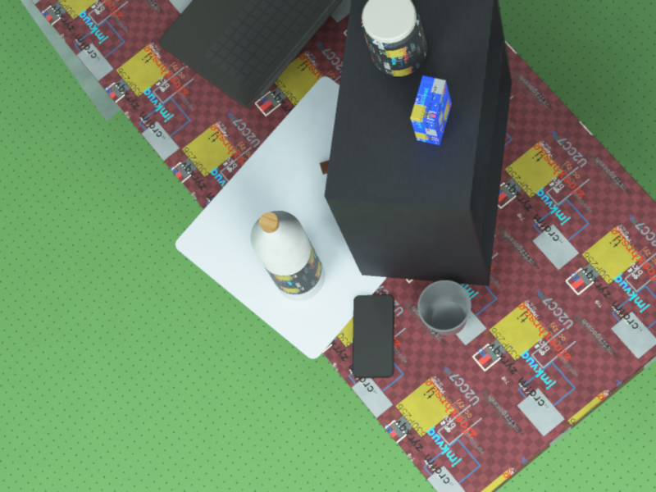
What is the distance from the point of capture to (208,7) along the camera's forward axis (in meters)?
3.644

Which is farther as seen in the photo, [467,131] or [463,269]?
[463,269]

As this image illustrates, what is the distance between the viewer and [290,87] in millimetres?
3585

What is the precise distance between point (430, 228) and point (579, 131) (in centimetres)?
46.5

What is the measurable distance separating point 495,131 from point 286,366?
0.972 meters

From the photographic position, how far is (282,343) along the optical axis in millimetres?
4277

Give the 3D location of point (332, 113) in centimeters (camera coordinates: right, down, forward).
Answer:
(0.8, -23.6, 355.6)

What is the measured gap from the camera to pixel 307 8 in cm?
361.2

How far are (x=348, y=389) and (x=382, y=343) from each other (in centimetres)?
83.0

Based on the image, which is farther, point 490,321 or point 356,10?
point 490,321

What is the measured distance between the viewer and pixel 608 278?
11.123 ft

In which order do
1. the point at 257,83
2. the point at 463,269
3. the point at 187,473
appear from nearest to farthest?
the point at 463,269 → the point at 257,83 → the point at 187,473

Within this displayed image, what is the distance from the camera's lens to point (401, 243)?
3246 millimetres

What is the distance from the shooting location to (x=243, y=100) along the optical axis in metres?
3.578

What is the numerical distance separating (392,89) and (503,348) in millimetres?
536

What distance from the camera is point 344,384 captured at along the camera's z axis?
13.872ft

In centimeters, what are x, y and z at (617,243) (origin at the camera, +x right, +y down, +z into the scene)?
(49.3, -0.3, 340.6)
